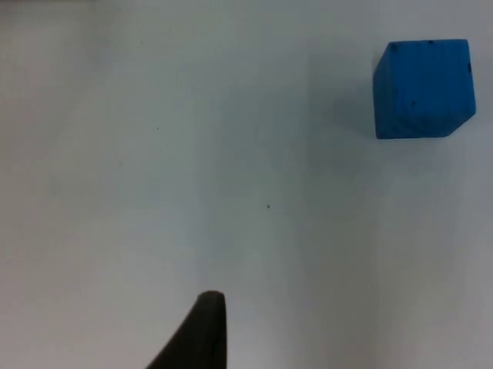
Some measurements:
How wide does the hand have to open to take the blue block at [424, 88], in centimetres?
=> 6.7 cm
